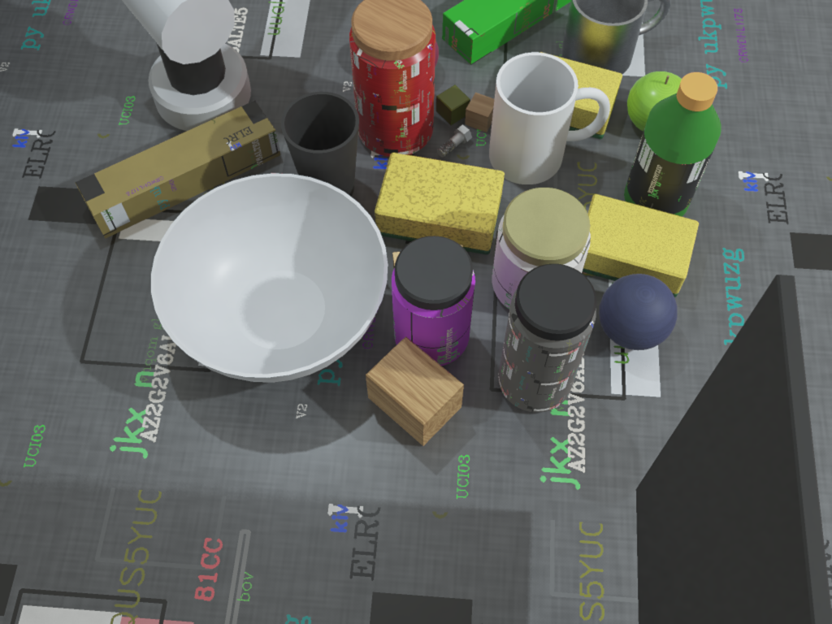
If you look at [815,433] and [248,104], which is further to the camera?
[248,104]

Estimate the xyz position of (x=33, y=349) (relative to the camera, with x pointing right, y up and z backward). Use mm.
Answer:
(-336, -33, -843)

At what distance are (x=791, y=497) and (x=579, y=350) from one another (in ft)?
1.098

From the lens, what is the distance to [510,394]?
800 millimetres

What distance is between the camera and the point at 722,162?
0.936 meters

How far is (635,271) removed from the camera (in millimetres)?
849

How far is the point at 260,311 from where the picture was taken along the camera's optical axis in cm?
85.6

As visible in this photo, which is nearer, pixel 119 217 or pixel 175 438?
pixel 175 438

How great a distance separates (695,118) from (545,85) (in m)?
0.161

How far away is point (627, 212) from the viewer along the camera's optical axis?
0.865m

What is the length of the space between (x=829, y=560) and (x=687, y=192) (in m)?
0.332

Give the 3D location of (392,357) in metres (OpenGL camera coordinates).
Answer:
(-0.020, -0.037, -0.783)

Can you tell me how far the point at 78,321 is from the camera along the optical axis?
0.856 metres

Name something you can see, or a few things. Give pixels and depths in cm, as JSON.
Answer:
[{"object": "cube", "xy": [479, 112], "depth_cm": 93.6}]

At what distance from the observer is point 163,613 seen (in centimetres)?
73.7

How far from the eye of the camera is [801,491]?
38.1 centimetres

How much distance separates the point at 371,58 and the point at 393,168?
10.7 centimetres

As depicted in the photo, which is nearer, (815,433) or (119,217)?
(815,433)
